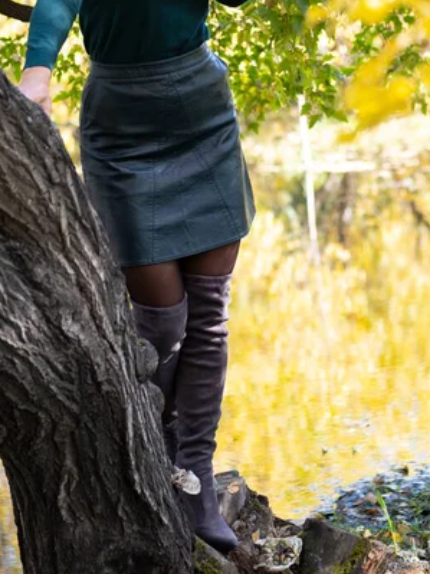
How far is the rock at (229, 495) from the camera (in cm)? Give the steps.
Opposite edges: (223, 472), (231, 526)
Real size: about 13.7 cm
Size in the image = sqrt((231 - 223)^2 + (526 - 472)^2) = 55 px
Focal length: about 2520 px
Depth = focal length * real size / size in the image = 2520 * 13.7 / 55 = 627.7 cm
